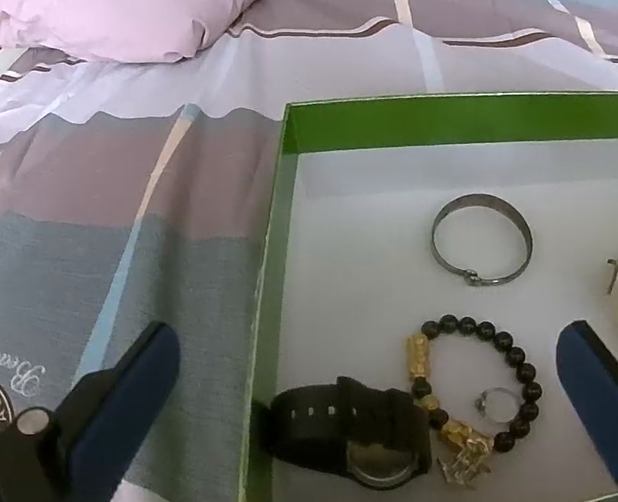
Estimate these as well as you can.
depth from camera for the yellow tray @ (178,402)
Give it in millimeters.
Yellow tray not visible

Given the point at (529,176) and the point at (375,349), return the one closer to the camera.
point at (375,349)

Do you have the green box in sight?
Yep

